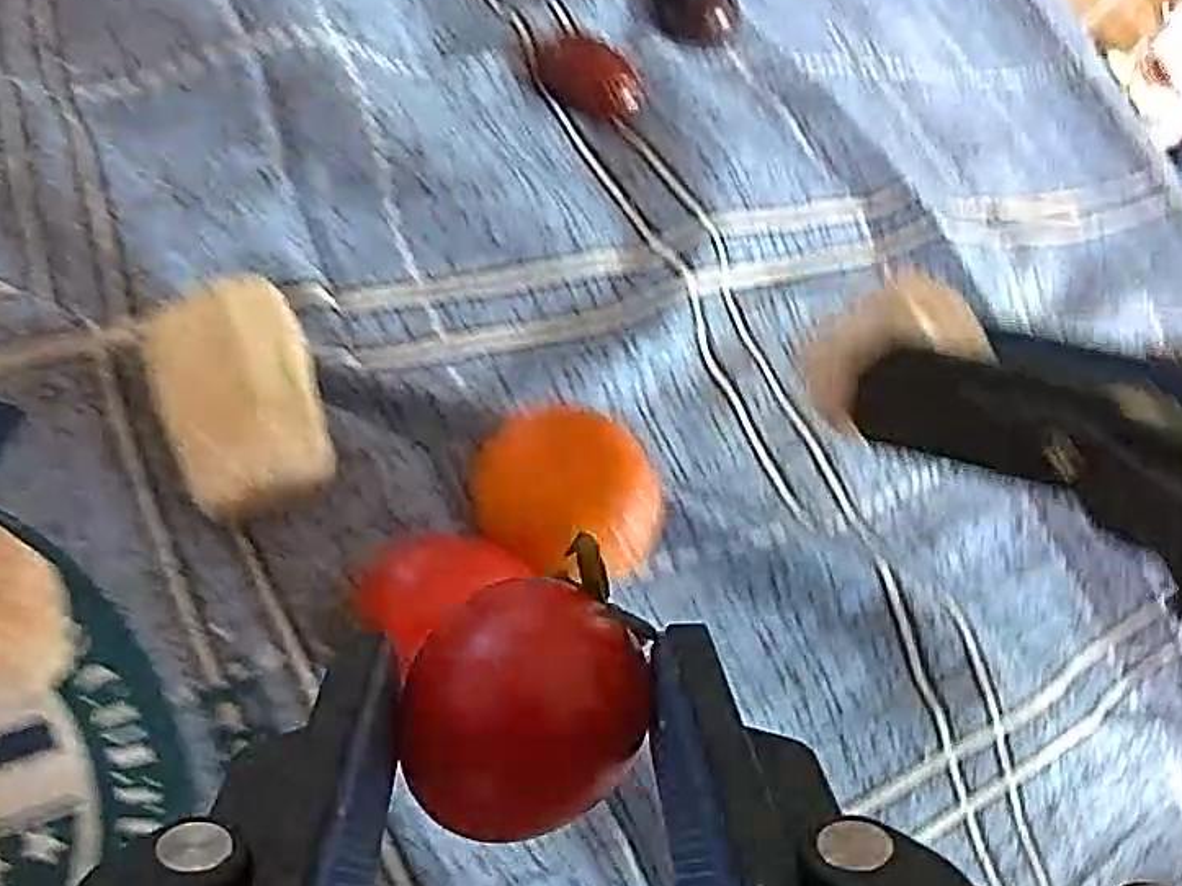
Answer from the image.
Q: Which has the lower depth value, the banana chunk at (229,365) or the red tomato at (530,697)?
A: The red tomato.
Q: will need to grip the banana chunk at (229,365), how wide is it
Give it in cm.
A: 2.9 cm.
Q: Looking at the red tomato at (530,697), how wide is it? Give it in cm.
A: 3.2 cm.
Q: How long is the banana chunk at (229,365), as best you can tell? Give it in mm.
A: 41 mm.
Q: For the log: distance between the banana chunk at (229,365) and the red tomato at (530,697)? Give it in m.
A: 0.090 m.
